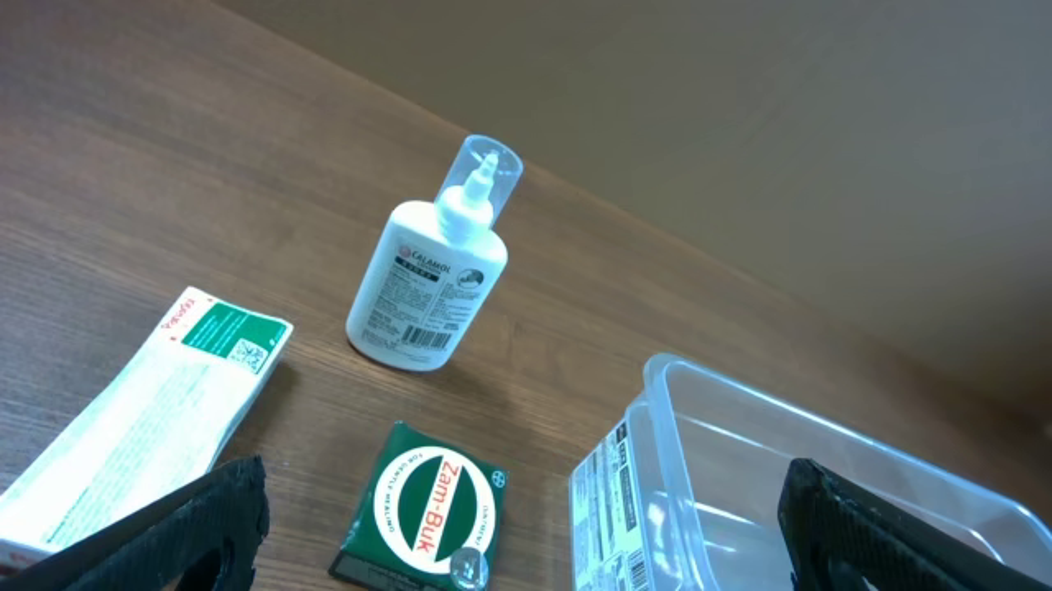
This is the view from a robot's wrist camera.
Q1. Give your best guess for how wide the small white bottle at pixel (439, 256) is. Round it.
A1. 6 centimetres

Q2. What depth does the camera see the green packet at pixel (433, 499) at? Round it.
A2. 23 centimetres

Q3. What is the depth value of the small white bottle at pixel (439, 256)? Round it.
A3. 26 centimetres

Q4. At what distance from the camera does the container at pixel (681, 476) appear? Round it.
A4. 22 centimetres

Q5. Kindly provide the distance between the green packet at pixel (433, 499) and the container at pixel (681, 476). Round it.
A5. 11 centimetres

